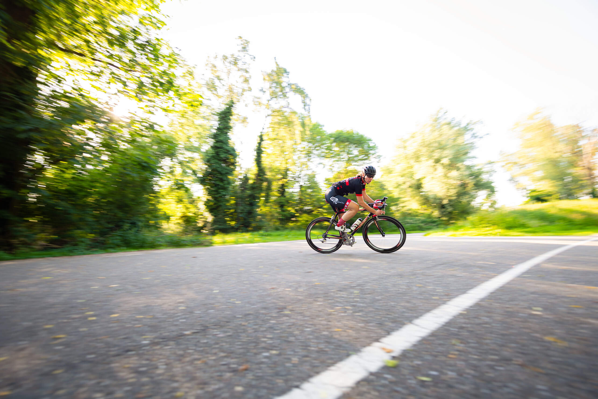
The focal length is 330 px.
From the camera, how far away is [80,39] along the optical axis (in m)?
8.91

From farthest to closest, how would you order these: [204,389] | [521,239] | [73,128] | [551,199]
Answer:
[551,199] → [521,239] → [73,128] → [204,389]

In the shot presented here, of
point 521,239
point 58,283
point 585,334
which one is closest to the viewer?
point 585,334

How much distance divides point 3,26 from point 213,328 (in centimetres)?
827

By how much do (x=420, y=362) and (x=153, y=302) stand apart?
2.44 metres

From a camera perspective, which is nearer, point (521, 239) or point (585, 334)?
point (585, 334)

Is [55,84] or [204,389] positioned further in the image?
[55,84]

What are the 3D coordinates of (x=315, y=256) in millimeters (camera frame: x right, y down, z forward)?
(338, 1170, 6805)

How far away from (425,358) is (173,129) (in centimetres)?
1779

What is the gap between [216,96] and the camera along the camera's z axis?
22.5 metres

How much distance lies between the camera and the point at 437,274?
15.0ft

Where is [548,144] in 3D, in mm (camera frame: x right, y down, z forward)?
(21932, -4828, 29156)

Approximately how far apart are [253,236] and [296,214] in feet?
34.1

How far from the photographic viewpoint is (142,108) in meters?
10.2

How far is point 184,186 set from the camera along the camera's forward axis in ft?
48.3

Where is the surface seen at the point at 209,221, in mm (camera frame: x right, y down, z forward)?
(-5281, 1312, 19594)

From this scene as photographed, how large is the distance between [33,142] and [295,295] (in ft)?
24.4

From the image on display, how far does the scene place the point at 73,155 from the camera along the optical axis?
7.90 metres

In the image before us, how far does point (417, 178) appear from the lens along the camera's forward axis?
110 feet

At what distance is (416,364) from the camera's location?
1.84 meters

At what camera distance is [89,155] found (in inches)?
322

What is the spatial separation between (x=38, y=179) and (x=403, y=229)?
8596 millimetres

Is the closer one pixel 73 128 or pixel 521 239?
pixel 73 128
